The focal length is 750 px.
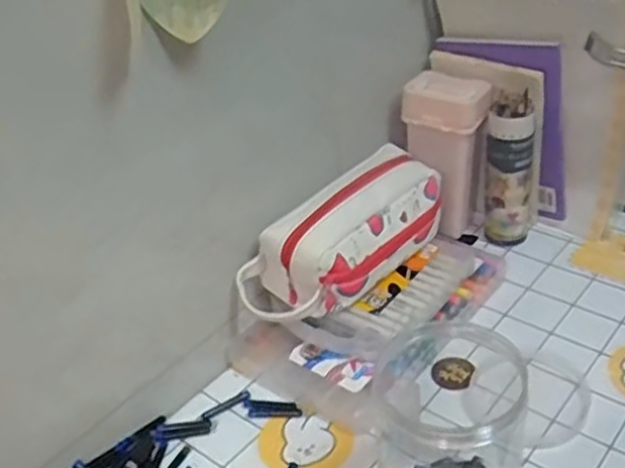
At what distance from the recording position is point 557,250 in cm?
83.2

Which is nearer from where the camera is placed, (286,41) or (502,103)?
(286,41)

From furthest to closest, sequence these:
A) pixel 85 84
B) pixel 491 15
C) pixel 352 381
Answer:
pixel 491 15 → pixel 352 381 → pixel 85 84

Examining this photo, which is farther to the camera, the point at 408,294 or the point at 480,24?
the point at 480,24

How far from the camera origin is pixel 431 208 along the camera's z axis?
73.5 cm

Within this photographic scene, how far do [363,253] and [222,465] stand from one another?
0.22 meters

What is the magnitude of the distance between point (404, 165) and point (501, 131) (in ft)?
0.43

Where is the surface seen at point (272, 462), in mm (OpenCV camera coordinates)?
(-33, 188, 618)

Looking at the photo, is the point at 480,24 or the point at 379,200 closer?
the point at 379,200

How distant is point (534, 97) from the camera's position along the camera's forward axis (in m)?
0.77

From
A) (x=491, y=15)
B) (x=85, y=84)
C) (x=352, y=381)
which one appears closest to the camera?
(x=85, y=84)

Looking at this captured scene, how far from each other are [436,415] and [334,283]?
14.4 centimetres

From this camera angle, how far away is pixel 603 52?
28.57 inches

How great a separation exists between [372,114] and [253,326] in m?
0.26

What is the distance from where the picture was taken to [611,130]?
2.548 feet

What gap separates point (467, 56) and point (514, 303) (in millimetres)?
272

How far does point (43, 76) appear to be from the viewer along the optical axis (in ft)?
1.62

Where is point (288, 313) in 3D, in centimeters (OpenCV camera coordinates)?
(-2.2, 7.2, 67.7)

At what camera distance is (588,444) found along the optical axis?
1.978 feet

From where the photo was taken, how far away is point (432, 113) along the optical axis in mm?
775

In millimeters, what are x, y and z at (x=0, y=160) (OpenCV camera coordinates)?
(-203, -48, 497)

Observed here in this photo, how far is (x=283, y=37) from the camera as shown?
2.198ft

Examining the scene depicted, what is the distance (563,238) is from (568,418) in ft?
0.91
